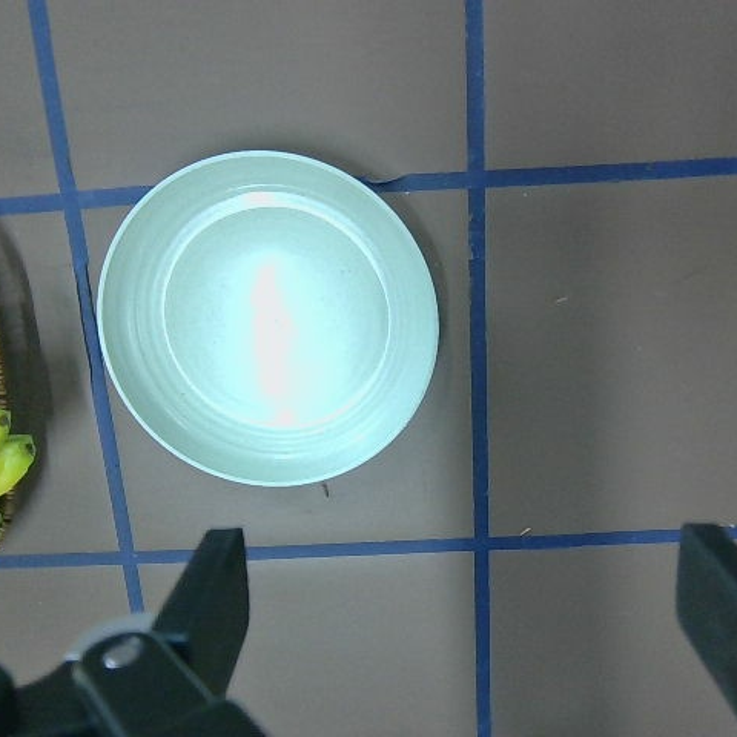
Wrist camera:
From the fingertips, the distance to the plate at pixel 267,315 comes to 30cm.
